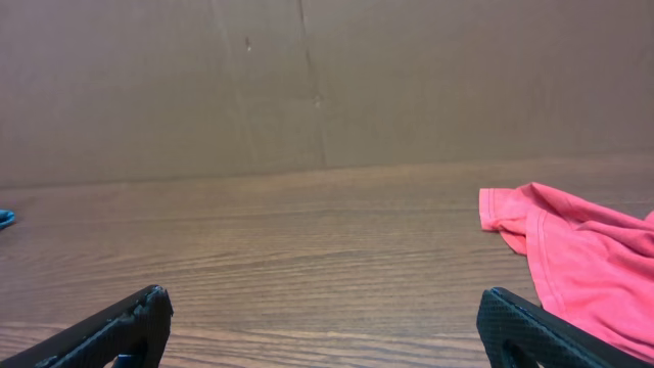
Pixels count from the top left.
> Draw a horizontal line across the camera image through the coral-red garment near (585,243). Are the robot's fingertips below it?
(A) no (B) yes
(B)
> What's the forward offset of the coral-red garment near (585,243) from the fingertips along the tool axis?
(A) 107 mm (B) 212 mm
(B)
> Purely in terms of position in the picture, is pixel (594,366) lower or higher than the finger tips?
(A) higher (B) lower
(B)
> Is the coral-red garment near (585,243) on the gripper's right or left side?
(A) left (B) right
(B)
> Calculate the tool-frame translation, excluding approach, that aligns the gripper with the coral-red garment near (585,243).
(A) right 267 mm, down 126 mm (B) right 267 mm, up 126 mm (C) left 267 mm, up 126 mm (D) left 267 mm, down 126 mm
(A)
